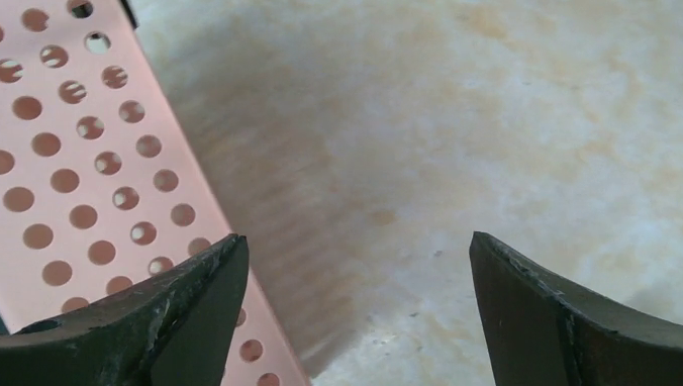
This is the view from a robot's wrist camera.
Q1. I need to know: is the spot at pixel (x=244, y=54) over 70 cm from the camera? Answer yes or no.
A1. No

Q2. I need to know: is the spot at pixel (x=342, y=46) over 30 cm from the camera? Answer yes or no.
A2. Yes

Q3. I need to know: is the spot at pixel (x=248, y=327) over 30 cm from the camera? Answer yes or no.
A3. No

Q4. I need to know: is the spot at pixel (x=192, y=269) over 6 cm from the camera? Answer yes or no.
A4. Yes

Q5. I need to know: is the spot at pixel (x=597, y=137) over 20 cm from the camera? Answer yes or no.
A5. Yes

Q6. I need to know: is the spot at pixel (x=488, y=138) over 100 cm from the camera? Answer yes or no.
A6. No

